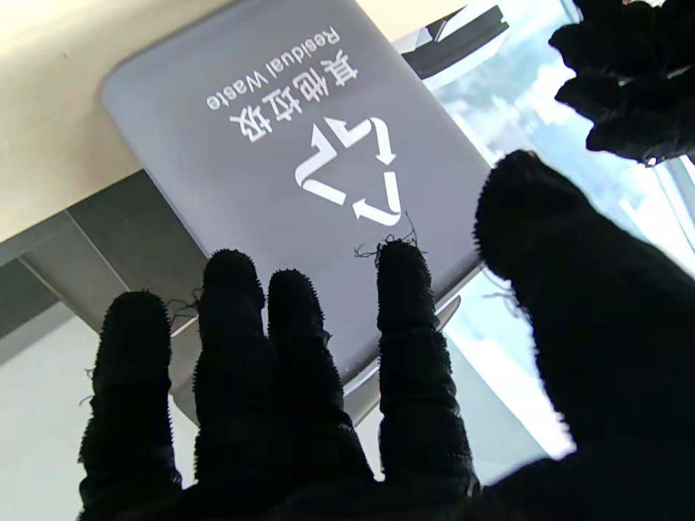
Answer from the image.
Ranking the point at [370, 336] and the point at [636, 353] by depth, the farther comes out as the point at [370, 336].
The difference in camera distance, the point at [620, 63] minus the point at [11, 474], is -7.3 inches.
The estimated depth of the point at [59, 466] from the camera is 14.8 inches.
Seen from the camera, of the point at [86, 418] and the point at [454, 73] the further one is the point at [454, 73].
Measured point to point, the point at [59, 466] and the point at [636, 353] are 19.2 inches apart.
